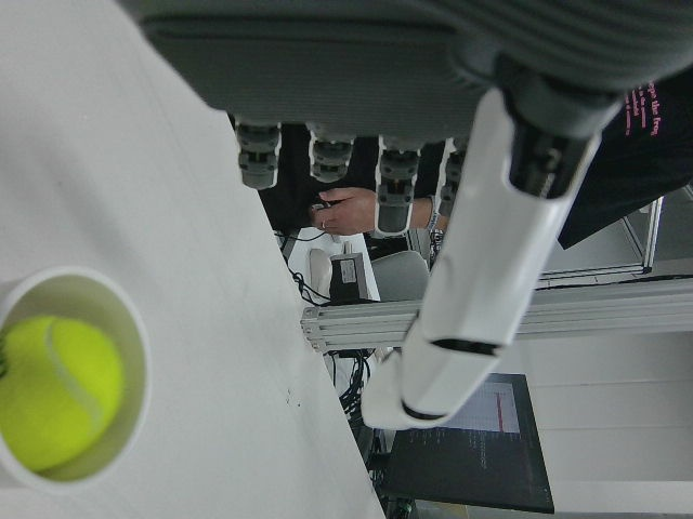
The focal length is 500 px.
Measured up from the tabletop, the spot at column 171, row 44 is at 8.7 inches.
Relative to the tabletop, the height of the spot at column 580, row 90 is 11.1 inches.
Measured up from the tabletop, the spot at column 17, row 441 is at 2.6 inches.
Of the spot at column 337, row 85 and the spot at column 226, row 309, the spot at column 226, row 309 is lower.
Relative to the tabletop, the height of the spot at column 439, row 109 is 10.3 inches.
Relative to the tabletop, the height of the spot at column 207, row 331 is 0.0 inches.
